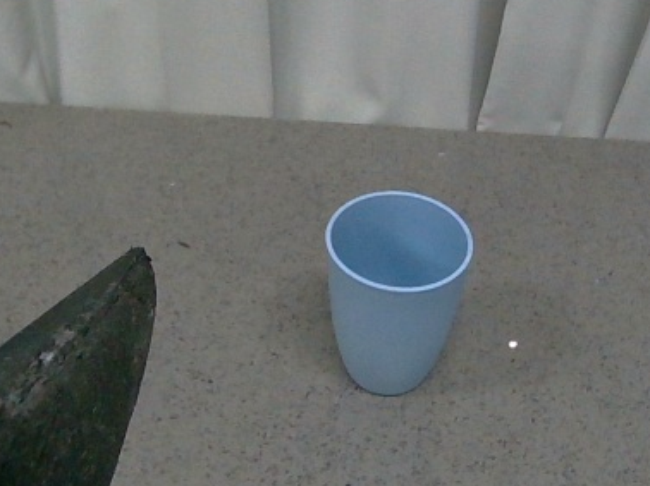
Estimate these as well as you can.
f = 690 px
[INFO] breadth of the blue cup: 6.8cm.
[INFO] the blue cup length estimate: 11.8cm.
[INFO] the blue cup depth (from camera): 41.7cm.
